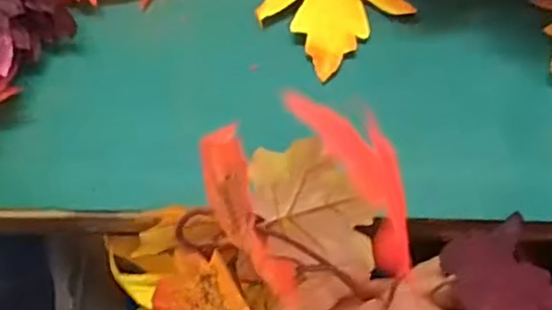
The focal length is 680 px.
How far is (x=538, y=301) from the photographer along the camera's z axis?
12.53 inches

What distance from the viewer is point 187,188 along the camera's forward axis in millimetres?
438

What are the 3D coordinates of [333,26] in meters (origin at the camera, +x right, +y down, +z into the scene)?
(0.036, -0.080, 0.422)

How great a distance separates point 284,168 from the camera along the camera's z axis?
1.170 ft

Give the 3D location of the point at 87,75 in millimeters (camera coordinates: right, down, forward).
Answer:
(-118, -51, 438)

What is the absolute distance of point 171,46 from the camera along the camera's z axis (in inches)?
17.37

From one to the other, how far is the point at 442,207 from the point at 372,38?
0.12 metres

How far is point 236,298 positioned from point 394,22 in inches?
8.04

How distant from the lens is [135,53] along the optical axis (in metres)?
0.44

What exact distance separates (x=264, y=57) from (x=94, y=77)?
109 mm

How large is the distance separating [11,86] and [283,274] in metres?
0.21

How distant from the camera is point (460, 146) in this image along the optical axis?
1.321 ft

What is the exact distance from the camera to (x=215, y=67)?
1.426ft

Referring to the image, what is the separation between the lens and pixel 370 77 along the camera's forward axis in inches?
16.59

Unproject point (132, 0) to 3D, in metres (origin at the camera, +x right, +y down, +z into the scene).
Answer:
(-0.094, -0.102, 0.451)

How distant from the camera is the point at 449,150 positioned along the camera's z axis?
1.326 feet
